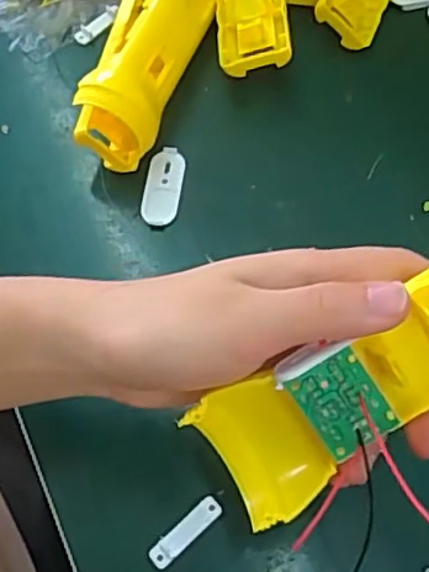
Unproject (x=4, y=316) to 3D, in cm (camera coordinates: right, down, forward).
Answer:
(-7.8, 1.1, 27.0)

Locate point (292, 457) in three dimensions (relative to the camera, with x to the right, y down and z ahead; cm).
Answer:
(2.8, 6.1, 25.7)

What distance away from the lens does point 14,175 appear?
1.383 feet

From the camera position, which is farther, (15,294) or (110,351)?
(15,294)

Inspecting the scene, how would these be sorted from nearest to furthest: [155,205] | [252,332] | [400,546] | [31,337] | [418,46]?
[252,332] < [31,337] < [400,546] < [155,205] < [418,46]

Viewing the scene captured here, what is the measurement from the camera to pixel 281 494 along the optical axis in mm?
257

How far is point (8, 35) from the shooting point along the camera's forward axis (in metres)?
0.458

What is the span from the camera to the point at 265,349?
23.2 cm

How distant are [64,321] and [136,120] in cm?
16.1

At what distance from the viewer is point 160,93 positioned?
402 mm

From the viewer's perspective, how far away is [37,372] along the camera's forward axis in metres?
0.273

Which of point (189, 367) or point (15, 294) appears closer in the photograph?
point (189, 367)

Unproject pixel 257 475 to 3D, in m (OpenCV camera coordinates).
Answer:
(0.015, 0.067, 0.260)

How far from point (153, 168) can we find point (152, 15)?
0.089 m

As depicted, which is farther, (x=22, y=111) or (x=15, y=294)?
(x=22, y=111)

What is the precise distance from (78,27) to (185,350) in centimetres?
30.1

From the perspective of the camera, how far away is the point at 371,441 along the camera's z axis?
0.249 metres

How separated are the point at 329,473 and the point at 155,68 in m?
0.250

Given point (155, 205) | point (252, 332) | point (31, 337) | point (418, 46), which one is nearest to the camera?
point (252, 332)

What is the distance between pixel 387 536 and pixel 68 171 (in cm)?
26.2

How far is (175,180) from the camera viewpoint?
0.410 m

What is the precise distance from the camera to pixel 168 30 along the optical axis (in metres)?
0.412

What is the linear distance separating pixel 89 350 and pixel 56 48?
272 millimetres
